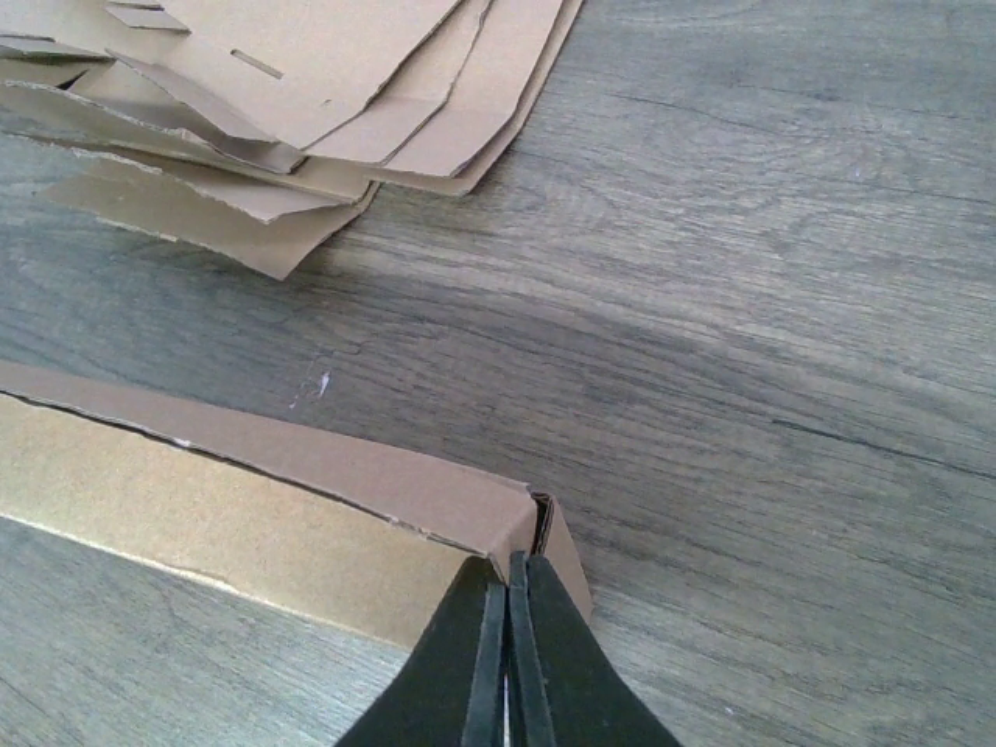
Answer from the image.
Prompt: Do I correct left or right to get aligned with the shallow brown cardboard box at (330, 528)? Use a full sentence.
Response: Relative to my fingers, the shallow brown cardboard box at (330, 528) is on my left.

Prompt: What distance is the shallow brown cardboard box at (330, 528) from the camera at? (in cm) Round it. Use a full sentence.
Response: From where the picture was taken, the shallow brown cardboard box at (330, 528) is about 10 centimeters away.

